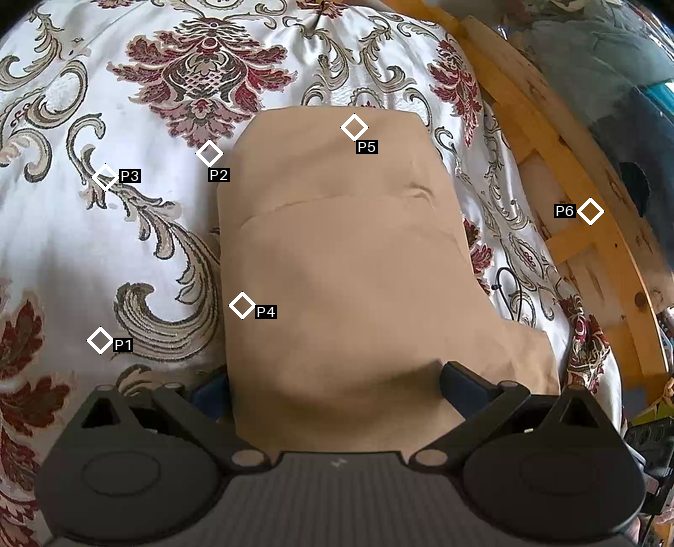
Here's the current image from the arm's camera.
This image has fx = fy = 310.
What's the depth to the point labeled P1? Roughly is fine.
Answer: 0.11 m
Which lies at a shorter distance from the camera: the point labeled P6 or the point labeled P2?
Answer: the point labeled P2
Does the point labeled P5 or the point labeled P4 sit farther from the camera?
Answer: the point labeled P5
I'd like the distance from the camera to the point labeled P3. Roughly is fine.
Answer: 0.14 m
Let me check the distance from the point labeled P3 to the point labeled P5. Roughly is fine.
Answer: 0.16 m
